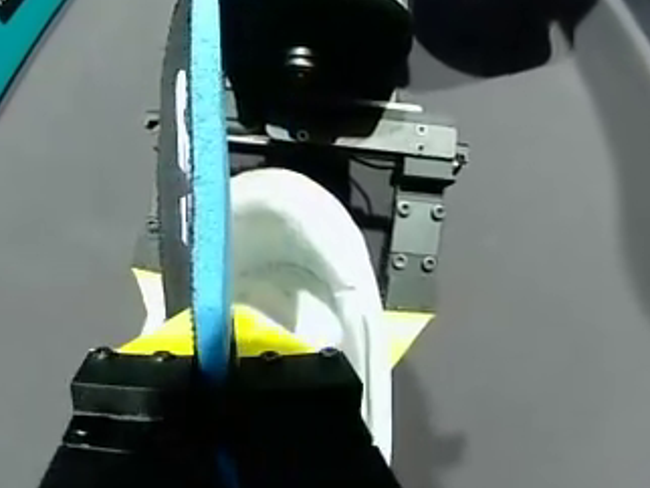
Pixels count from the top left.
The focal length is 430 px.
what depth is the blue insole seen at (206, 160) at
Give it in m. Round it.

Approx. 0.08 m

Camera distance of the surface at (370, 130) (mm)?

Approx. 157 mm

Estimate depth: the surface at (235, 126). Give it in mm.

Approx. 162 mm

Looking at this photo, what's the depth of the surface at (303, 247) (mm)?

Approx. 119 mm

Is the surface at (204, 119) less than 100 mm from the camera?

Yes

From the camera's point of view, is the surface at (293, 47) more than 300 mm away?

No

